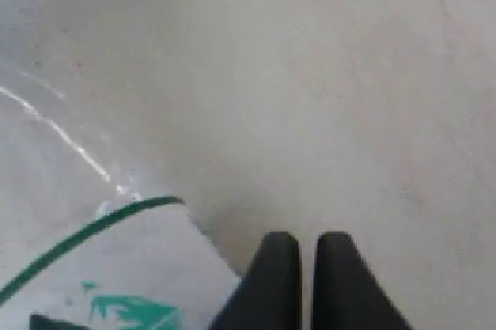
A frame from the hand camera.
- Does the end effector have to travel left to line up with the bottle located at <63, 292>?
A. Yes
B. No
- A
